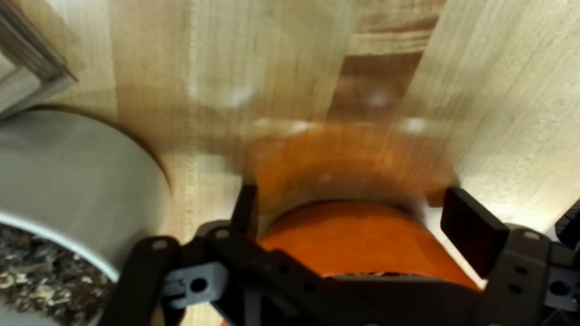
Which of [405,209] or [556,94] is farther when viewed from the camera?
[405,209]

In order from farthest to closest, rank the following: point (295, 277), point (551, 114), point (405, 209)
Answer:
point (405, 209) → point (551, 114) → point (295, 277)

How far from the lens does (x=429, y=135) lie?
0.448 feet

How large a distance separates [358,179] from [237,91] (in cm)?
6.5

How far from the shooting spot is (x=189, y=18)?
11.0cm

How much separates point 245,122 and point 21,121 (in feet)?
0.264

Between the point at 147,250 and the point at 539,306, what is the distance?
4.13 inches

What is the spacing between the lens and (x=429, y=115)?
0.131 meters

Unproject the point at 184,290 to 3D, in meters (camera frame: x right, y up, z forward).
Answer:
(-0.034, -0.042, 0.109)

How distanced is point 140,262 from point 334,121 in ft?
0.274

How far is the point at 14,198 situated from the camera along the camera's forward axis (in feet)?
0.321

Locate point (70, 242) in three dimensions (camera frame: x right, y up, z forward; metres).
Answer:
(-0.065, -0.023, 0.099)

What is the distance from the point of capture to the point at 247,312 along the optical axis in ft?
0.319

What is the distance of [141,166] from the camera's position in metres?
0.132

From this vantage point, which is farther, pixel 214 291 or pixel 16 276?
pixel 16 276

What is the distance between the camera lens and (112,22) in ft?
0.364

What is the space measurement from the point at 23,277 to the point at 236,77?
0.398 ft

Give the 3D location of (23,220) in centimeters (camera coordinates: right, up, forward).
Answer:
(-7.6, -1.6, 9.5)

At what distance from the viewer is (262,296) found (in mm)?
92

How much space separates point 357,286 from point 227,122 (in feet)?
0.254

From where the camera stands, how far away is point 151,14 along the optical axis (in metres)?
0.109

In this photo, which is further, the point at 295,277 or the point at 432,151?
the point at 432,151

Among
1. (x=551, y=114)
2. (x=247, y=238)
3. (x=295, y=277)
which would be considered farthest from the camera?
(x=551, y=114)
